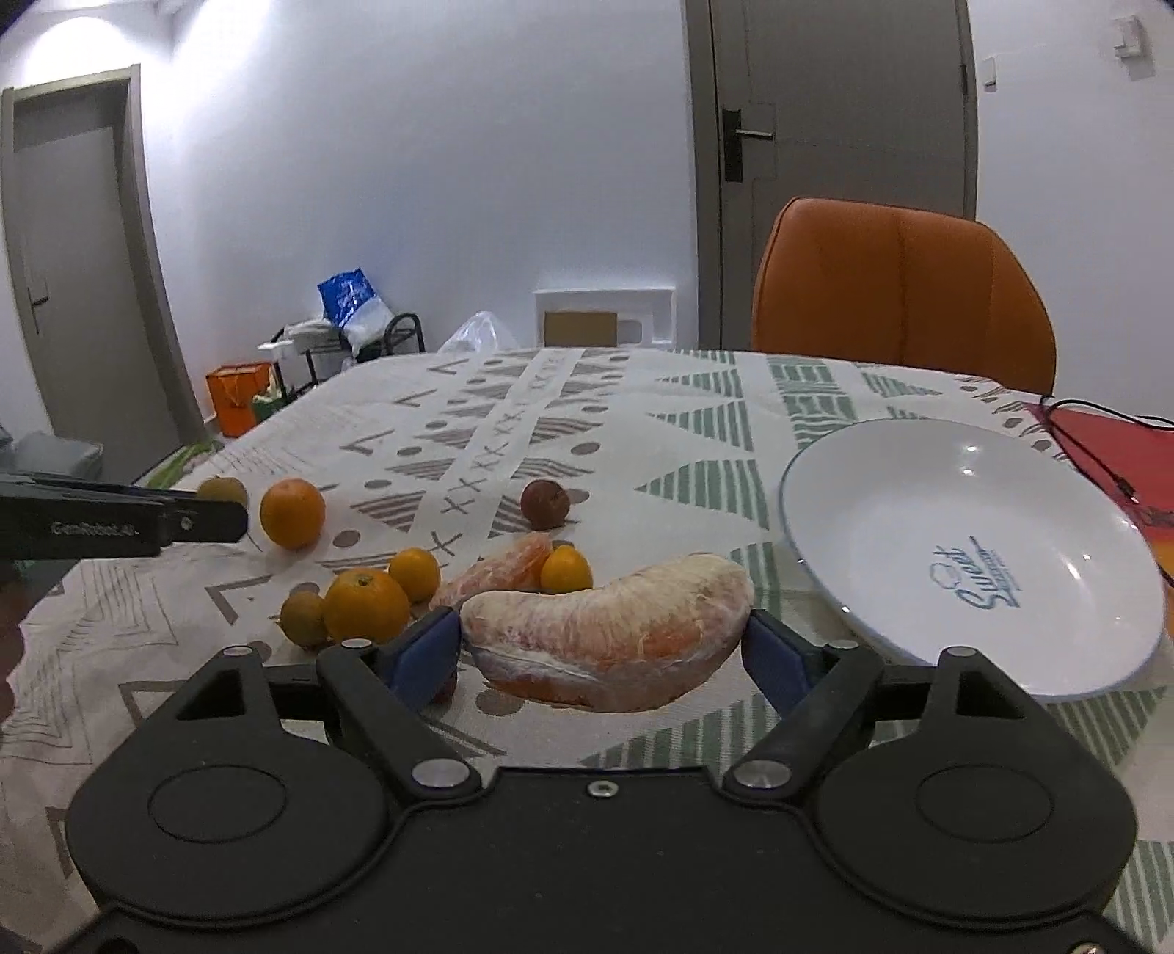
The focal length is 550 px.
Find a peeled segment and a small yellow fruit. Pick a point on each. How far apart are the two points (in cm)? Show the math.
Peeled segment: at (629, 643), depth ≈ 12.4 cm
Small yellow fruit: at (564, 571), depth ≈ 23.3 cm
Gap in the image plane ≈ 2.3 cm
Depth gap = 23.3 - 12.4 = 10.9 cm
Straight-line distance = √(gap in the image plane² + depth gap²) = √(2.3² + 10.9²) = 11.1 cm
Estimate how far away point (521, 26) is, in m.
1.263
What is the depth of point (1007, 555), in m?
0.229
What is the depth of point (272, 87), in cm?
145.6
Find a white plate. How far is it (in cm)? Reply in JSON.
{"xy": [943, 534], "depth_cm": 25.1}
